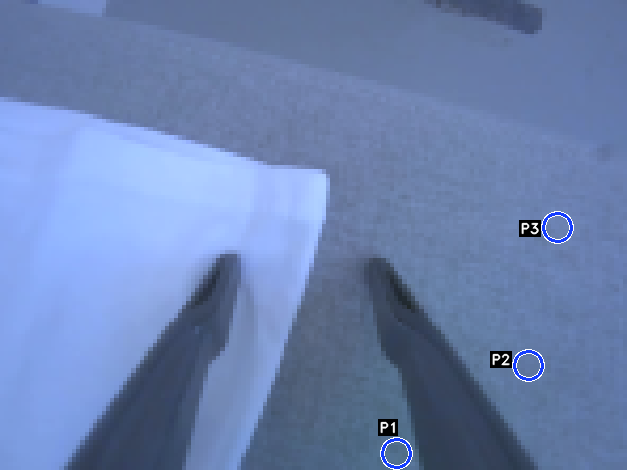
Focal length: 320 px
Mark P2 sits 4.3 inches from the camera.
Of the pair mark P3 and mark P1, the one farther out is mark P3.
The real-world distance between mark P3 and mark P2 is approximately 2.0 inches.
